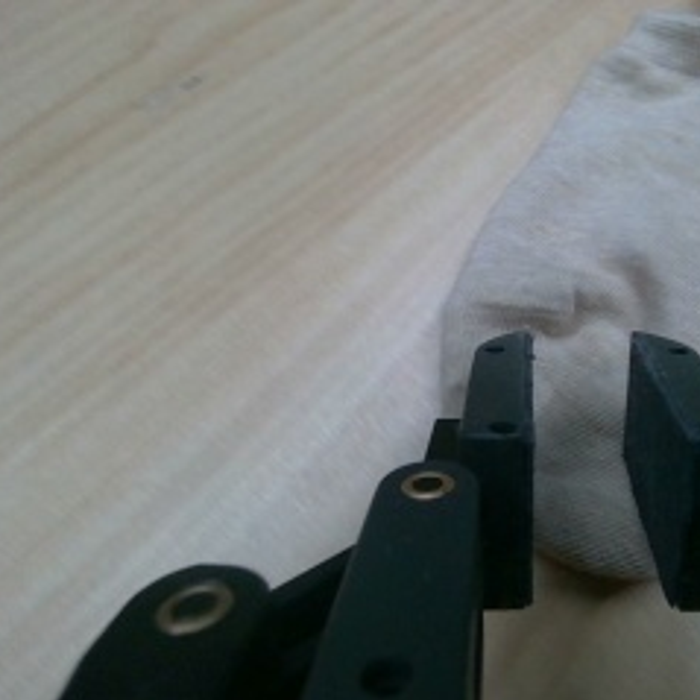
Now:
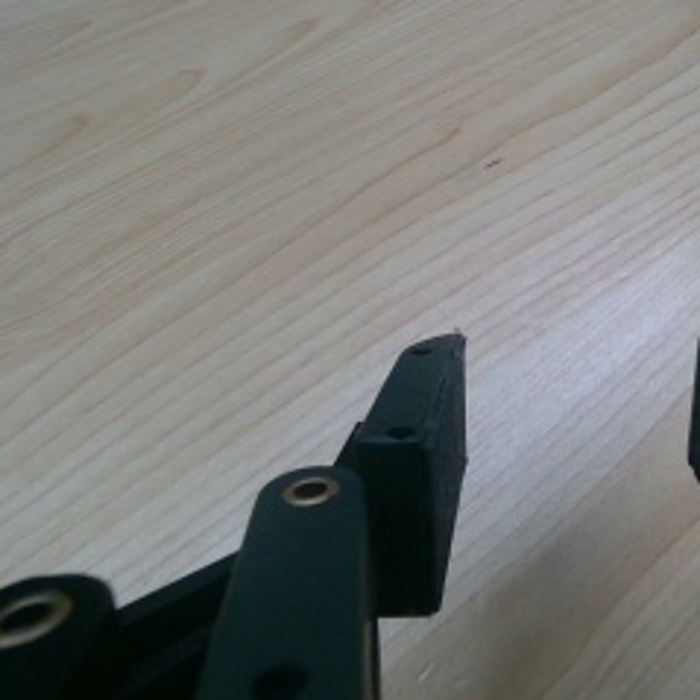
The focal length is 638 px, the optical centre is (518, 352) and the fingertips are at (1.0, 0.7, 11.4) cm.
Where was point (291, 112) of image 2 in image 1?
out of view
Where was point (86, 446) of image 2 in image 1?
out of view
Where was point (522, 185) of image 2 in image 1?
[228, 106]
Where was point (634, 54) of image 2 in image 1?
out of view
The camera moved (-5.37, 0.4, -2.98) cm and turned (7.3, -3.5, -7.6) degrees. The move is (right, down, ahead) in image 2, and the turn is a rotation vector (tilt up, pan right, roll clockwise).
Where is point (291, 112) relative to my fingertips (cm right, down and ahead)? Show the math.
Same point in image 1: out of view, so can't triangulate
Depth: about 22.1 cm
Right of the camera = (x - centre x) * depth / focal length = (291 - 518) * 22.1 / 638 = -7.9 cm
Down from the camera = (y - centre y) * depth / focal length = (112 - 352) * 22.1 / 638 = -8.3 cm
Offset = (right, down, depth) - fingertips = (-7.9, -8.3, 22.1) - (1.0, 0.7, 11.4) = (-8.9, -9.0, 10.7) cm
Between the fingers? no
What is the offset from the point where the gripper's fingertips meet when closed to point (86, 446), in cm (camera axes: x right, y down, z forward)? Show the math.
Same point in image 1: out of view, so can't triangulate
Depth: about 15.1 cm
Right of the camera = (x - centre x) * depth / focal length = (86 - 518) * 15.1 / 638 = -10.2 cm
Down from the camera = (y - centre y) * depth / focal length = (446 - 352) * 15.1 / 638 = 2.2 cm
Offset = (right, down, depth) - fingertips = (-10.2, 2.2, 15.1) - (1.0, 0.7, 11.4) = (-11.2, 1.5, 3.7) cm
Between the fingers? no
